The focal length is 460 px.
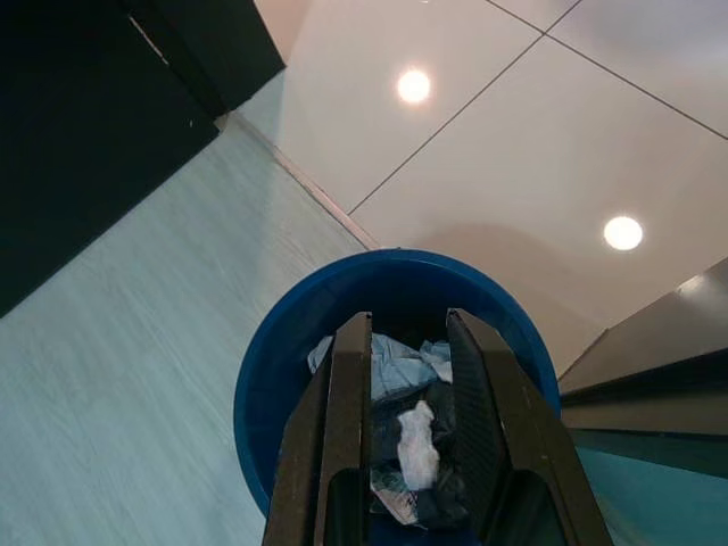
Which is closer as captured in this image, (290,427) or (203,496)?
(290,427)

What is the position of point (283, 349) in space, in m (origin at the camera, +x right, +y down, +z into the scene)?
(-0.085, 0.087, 0.486)

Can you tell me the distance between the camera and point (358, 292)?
0.499 m

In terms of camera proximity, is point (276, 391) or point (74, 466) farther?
point (74, 466)

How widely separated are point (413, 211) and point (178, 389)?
498 mm

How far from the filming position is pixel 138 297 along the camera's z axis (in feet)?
2.781

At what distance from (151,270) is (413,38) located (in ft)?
2.172

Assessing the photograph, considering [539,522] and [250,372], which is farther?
[250,372]

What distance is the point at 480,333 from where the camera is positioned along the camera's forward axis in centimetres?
9.5

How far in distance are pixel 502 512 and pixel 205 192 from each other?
2.939ft

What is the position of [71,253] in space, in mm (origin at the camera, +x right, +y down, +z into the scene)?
(-572, -28, 896)

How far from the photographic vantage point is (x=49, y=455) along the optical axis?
0.790 metres

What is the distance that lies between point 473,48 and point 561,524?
0.919 m

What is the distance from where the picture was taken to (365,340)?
0.307 feet

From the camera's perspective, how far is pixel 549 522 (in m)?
0.065

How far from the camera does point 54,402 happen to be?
82.1 cm

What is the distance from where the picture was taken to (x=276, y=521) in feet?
0.210
